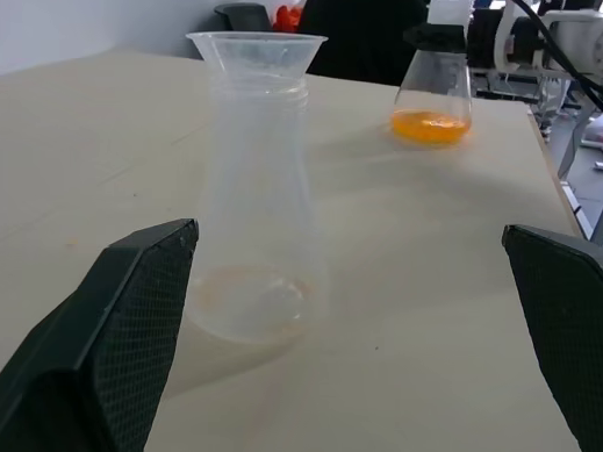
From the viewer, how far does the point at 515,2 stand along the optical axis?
38.2 centimetres

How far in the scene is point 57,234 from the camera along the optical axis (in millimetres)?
319

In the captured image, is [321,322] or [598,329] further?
[321,322]

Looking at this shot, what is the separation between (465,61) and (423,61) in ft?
0.134

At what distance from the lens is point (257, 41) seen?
0.556 feet

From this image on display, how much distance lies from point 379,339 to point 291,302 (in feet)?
0.174

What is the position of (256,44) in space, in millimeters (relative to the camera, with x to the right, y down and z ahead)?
(-17, -68, 169)

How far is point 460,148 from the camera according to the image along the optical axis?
0.508m

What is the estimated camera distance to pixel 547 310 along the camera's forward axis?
0.083 m

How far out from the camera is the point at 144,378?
73 mm

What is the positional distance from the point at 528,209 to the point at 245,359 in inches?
11.14

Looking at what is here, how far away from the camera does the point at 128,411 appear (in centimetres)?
6.8

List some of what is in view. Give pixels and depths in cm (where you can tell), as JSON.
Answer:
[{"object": "funnel", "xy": [257, 49], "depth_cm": 17.0}, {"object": "round-bellied clear flask", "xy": [433, 91]}]

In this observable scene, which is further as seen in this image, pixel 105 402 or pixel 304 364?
pixel 304 364

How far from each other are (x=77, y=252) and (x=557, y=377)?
0.292 m

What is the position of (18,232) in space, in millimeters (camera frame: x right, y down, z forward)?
(-194, 5, 317)

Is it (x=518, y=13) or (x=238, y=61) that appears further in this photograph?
(x=518, y=13)

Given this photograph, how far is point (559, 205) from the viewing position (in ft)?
1.280
